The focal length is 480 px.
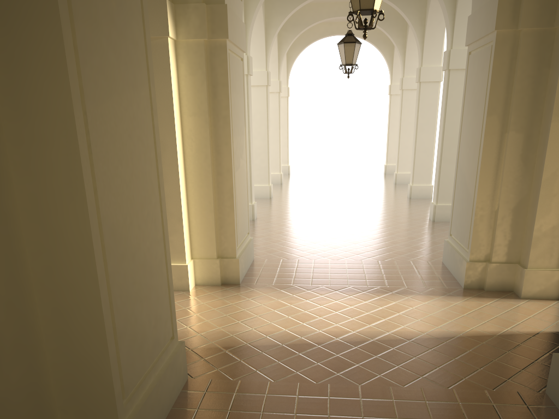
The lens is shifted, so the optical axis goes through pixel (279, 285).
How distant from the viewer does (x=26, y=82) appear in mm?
2701

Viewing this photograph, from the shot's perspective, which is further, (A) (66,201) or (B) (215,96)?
(B) (215,96)

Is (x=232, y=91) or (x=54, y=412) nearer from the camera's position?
(x=54, y=412)

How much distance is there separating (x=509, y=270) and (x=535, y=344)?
1.90 metres

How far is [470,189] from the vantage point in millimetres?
7304

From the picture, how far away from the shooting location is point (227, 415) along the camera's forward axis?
4282 millimetres

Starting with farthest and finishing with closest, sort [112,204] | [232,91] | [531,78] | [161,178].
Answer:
[232,91]
[531,78]
[161,178]
[112,204]

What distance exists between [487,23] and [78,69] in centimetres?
596

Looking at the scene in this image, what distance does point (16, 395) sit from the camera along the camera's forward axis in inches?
117

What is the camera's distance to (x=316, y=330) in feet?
19.7

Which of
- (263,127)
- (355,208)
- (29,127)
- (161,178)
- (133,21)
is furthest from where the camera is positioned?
(263,127)

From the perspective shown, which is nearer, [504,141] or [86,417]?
[86,417]

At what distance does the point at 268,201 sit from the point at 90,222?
1295 centimetres

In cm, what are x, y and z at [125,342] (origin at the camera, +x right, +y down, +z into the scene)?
(-112, 41, 348)

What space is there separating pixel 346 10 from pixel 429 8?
4924mm

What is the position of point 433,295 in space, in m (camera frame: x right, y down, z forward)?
(2.30, 0.14, 7.12)

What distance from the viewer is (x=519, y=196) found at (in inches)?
268

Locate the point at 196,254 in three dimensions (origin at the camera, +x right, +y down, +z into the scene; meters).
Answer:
(-1.32, -0.50, 7.60)

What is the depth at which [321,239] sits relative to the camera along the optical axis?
10.5 meters

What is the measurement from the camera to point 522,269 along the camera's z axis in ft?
22.7

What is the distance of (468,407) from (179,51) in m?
5.83

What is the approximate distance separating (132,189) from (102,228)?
0.57 meters

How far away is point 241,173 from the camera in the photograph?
7.90 m
